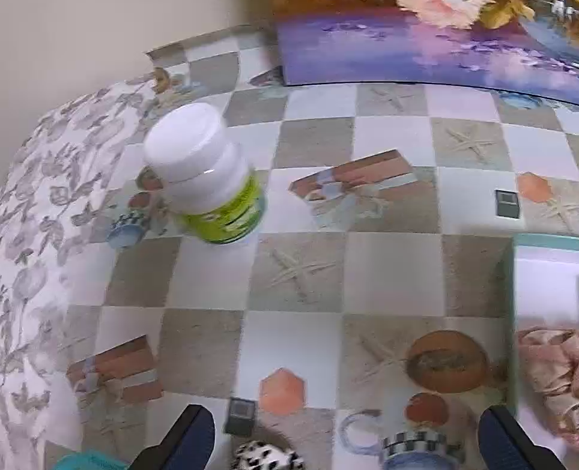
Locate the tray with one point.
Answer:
(517, 282)

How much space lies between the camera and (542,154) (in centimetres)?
26.2

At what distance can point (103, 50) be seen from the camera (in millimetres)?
459

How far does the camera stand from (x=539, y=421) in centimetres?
16.2

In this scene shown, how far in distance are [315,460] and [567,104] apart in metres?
0.406

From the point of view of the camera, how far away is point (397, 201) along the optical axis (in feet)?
0.875

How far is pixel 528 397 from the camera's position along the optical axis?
171 mm

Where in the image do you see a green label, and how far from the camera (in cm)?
[227, 215], 23.8 cm

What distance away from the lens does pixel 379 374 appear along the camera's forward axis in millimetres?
206

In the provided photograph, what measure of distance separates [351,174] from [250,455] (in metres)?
0.216

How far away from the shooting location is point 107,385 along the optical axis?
24.5cm

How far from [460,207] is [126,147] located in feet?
1.148

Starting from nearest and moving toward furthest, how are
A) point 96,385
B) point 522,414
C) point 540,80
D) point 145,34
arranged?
point 522,414
point 96,385
point 540,80
point 145,34

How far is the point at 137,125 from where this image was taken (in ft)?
1.337

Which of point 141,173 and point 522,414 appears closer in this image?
point 522,414

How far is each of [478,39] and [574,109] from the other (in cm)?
12.6

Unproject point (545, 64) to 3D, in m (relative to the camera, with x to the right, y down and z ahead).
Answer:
(0.238, -0.186, 0.273)

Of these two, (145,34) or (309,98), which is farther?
(145,34)

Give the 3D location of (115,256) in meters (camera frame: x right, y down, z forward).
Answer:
(-0.158, 0.012, 0.307)
